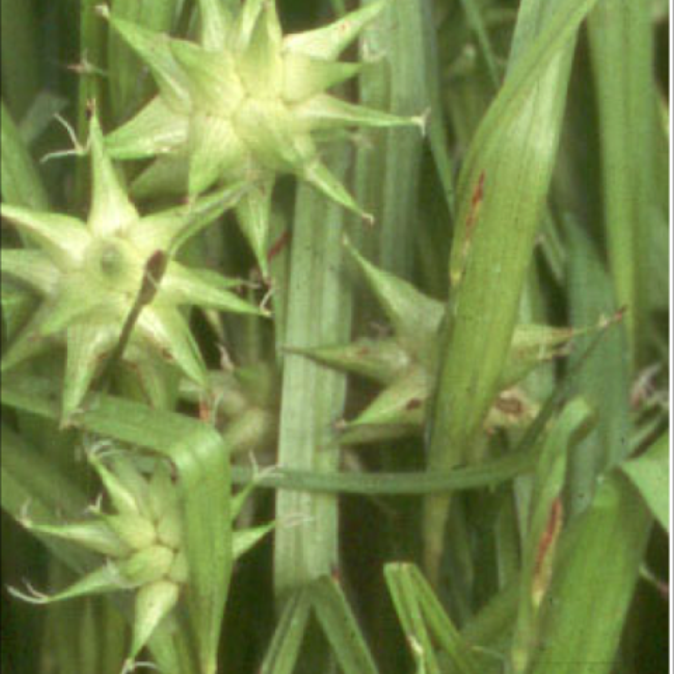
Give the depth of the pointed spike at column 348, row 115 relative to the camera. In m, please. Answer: 0.289 metres.
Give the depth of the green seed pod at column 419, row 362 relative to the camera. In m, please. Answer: 0.308 metres.
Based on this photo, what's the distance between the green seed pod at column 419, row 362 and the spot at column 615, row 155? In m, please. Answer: 0.047 metres.
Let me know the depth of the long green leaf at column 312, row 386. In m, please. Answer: 0.313 metres.
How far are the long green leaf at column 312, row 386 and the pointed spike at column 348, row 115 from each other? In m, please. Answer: 0.041 metres.
